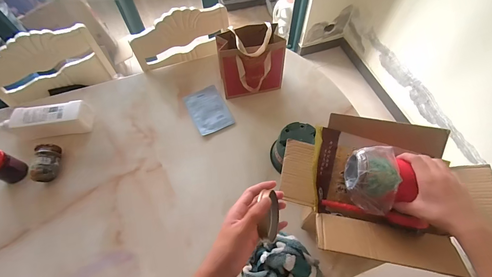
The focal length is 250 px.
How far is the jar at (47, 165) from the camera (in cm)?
73.0
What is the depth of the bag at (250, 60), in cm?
79.9
